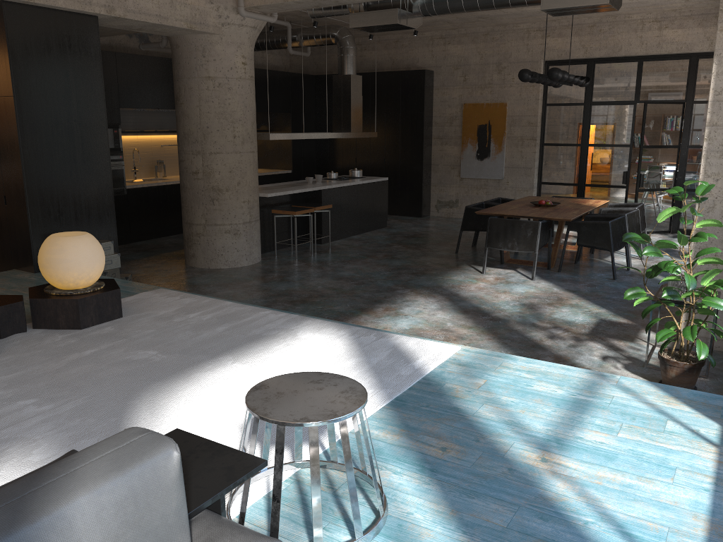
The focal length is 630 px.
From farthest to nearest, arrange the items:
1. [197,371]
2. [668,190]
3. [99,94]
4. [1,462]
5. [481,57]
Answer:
[481,57] > [99,94] > [668,190] > [197,371] > [1,462]

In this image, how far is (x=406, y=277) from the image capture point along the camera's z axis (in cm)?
805

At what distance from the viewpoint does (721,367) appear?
5061 millimetres

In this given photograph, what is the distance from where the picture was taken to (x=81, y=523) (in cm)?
131

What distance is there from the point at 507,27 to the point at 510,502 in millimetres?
11303

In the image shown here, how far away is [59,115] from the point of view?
632 cm

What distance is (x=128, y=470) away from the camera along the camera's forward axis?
1.43m

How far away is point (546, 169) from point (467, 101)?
212cm

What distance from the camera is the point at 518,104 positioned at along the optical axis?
1220 centimetres

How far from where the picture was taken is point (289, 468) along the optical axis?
2684 mm

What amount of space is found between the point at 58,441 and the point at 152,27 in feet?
18.9

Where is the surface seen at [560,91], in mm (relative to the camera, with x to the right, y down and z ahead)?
(3801, -3436, 11973)

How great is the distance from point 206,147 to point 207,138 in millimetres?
111

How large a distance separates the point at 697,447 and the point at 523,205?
6.74 m

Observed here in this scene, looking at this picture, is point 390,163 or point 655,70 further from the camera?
point 390,163

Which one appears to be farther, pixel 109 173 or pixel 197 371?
pixel 109 173

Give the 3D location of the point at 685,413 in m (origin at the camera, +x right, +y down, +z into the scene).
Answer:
(1.67, 0.74, 3.23)

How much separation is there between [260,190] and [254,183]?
0.73 meters

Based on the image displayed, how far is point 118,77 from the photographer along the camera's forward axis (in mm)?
9805

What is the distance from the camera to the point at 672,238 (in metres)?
10.8

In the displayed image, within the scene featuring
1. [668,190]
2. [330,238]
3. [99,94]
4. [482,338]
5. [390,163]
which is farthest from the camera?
[390,163]

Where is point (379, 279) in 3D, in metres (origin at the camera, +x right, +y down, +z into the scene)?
(0.23, 0.10, 7.97)

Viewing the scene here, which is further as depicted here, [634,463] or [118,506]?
[634,463]
